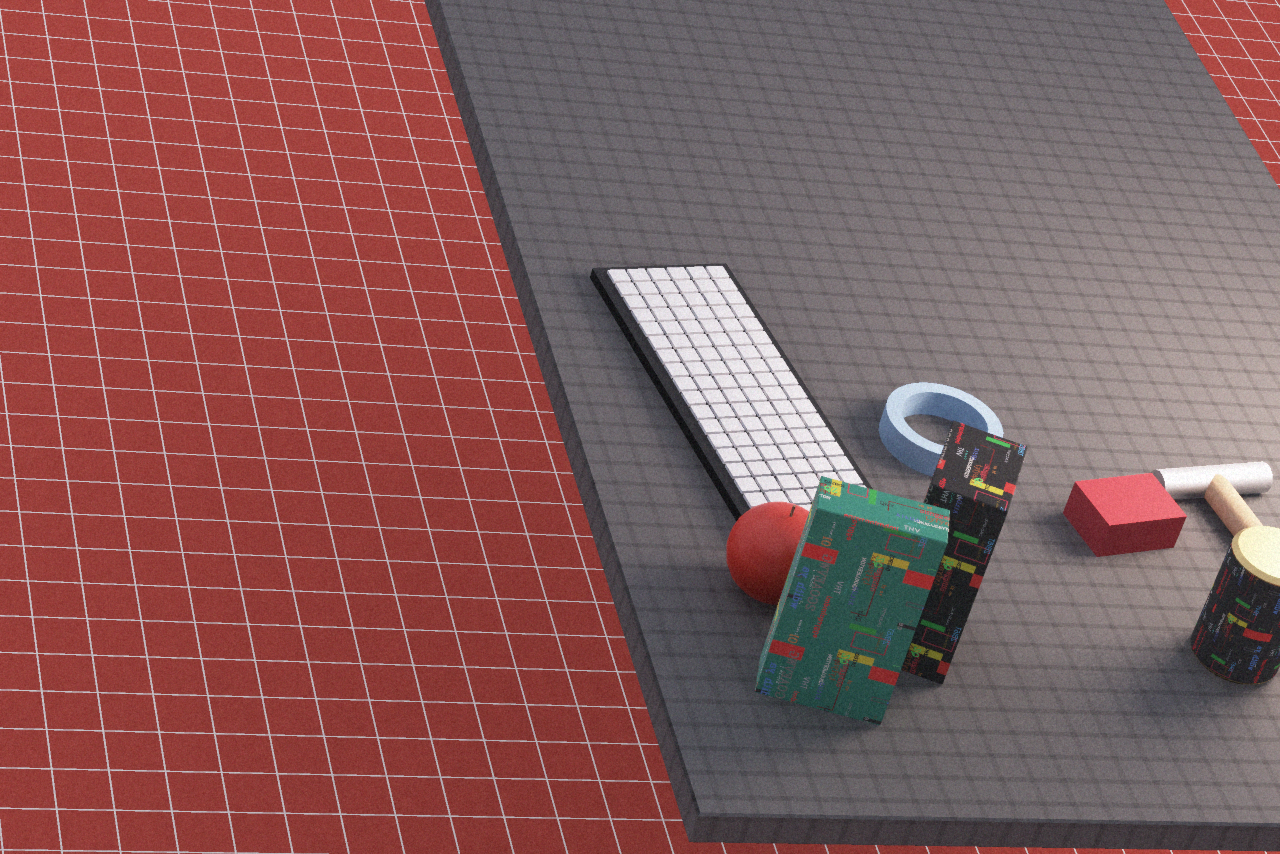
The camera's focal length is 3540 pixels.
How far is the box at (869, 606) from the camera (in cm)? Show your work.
Physical span ~ 10.3 cm
Opposite edges: (786, 579), (917, 623)
Span in the image = sqrt((917 - 786)**2 + (623 - 579)**2) = 138 px
Distance from the camera = focal length * physical span / span in the image = 3540 * 10.3 / 138 = 264.2 cm
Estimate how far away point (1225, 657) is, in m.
2.808
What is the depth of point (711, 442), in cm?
288.9
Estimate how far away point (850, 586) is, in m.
2.604
